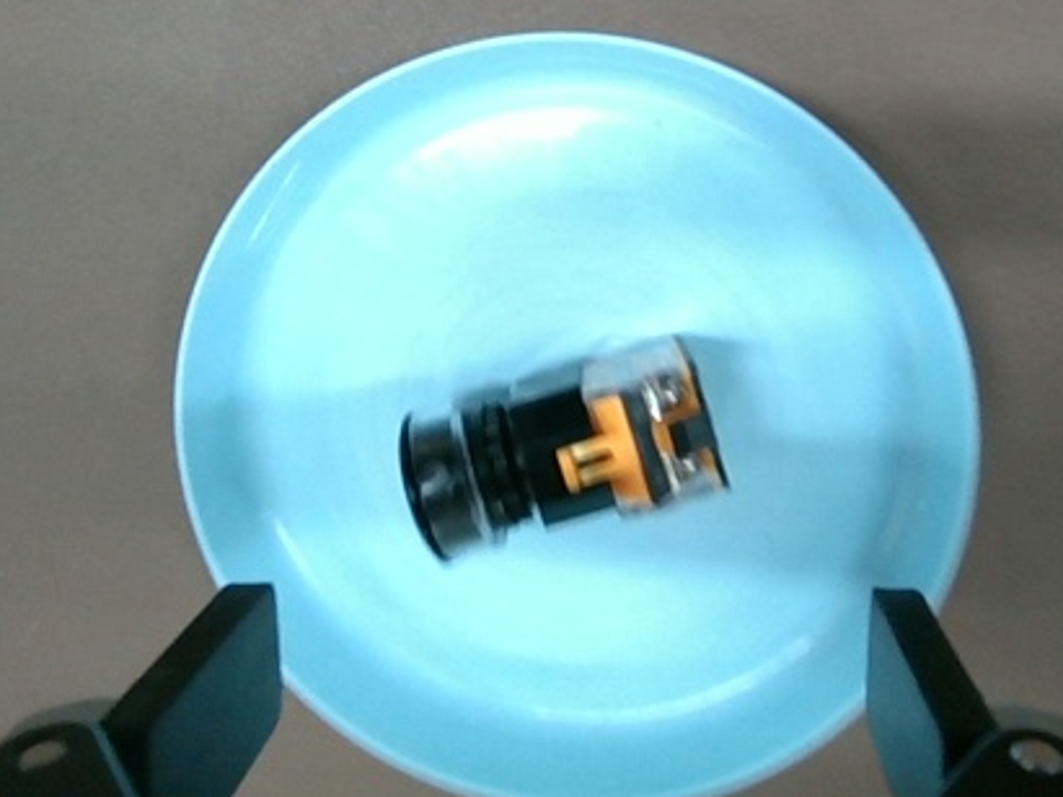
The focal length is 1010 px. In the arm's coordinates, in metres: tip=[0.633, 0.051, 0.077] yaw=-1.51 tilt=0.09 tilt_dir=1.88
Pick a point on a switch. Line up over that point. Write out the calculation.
Switch: at (570, 456)
Spot straight below the gripper: (624, 478)
Offset right in the image ~ -0.008 m
Offset up in the image ~ 0.018 m
Image right, in the arm's axes = (cos(yaw), sin(yaw)) = (cos(-1.51), sin(-1.51)) = (0.061, -0.998)
Image up, in the arm's axes = (-sin(yaw), cos(yaw)) = (0.998, 0.061)
Move = offset right * image right + offset up * image up = -0.008 * (0.061, -0.998) + 0.018 * (0.998, 0.061) = (0.017, 0.009) m
Goal = tip + move = (0.633, 0.051) + (0.017, 0.009) = (0.650, 0.060) m
Distance to move = sqrt(0.017**2 + 0.009**2) = 0.019 m
Lined up to begin with (within 0.02 m)? 0.019 < 0.02, so yes
